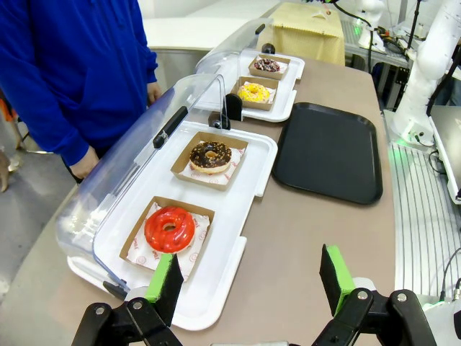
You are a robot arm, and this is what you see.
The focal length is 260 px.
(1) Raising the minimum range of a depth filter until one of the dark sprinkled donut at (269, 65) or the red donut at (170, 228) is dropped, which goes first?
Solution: The red donut
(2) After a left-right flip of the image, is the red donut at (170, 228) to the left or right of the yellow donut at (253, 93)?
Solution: Right
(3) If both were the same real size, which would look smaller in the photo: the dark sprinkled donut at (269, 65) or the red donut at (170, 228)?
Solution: The dark sprinkled donut
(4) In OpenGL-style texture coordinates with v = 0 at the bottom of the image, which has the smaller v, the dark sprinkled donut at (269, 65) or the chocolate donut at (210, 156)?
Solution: The chocolate donut
